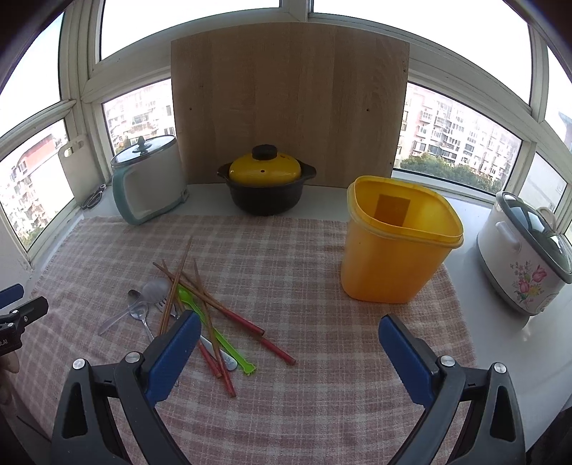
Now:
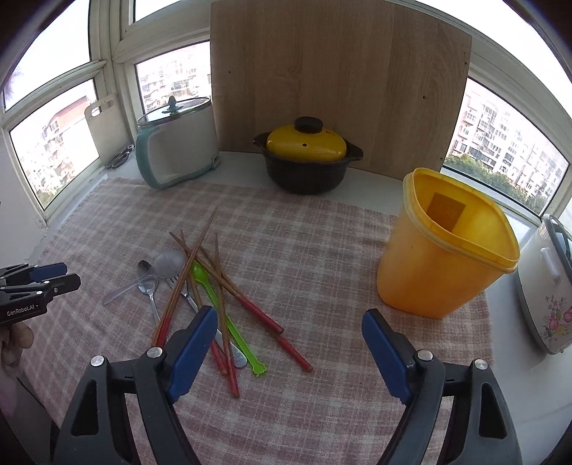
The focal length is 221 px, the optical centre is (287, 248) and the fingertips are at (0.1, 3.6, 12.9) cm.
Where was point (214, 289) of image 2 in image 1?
[200, 307]
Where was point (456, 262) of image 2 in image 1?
[401, 248]
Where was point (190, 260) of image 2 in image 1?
[174, 285]
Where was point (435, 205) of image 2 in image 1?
[382, 205]
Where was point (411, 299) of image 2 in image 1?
[373, 289]
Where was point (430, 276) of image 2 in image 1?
[382, 265]
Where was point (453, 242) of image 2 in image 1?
[392, 231]
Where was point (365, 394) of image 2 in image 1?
[348, 377]
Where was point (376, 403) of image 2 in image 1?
[359, 384]
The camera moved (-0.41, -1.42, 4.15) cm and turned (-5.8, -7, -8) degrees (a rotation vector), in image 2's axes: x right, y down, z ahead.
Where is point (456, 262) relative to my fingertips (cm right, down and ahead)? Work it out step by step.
Same point in image 1: (401, 248)
Lens distortion: too large to triangulate
Depth ≈ 14.8 cm
Right of the camera ≈ 14.5 cm
Down from the camera ≈ 1.2 cm
From the fingertips = (right, down, depth) − fingertips = (14.5, 1.2, 14.8) − (0.1, 3.6, 12.9) = (14.4, -2.4, 1.9) cm
Between the fingers? no
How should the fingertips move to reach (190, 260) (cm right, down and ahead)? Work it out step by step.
Same point in image 1: (174, 285)
Lens distortion: too large to triangulate
Depth ≈ 26.8 cm
Right of the camera ≈ -12.8 cm
Down from the camera ≈ 1.6 cm
From the fingertips = (right, down, depth) − fingertips = (-12.8, 1.6, 26.8) − (0.1, 3.6, 12.9) = (-12.9, -2.0, 13.9) cm
Between the fingers? no
